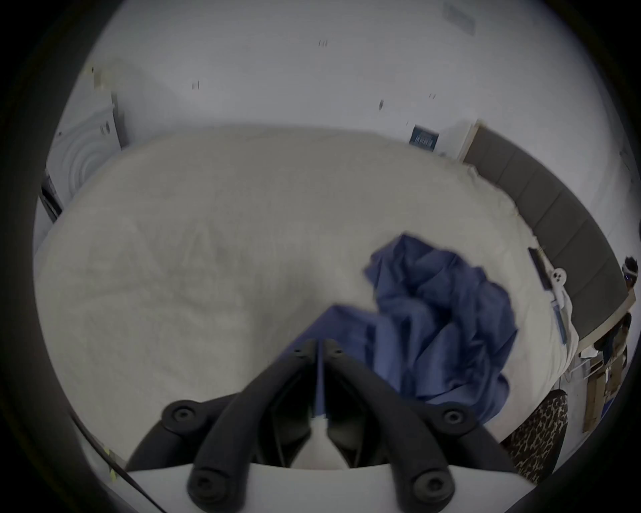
Do you think the point at (188, 191) or the point at (274, 322) is closer to the camera? Answer in a sentence.
Weighing the point at (188, 191) against the point at (274, 322) for camera distance, the nearer is the point at (274, 322).

Compare the point at (244, 197) with the point at (389, 191): which one is closer to the camera? Answer in a sentence.
Of the two, the point at (244, 197) and the point at (389, 191), the one nearest the camera is the point at (244, 197).

Give me the depth of the point at (407, 115). Answer in a sentence.
Measured from the camera, the point at (407, 115) is 75.9 centimeters away.

For this image, determine the depth of the point at (269, 103). Answer in a sentence.
The estimated depth of the point at (269, 103) from the camera is 71.5 centimeters.

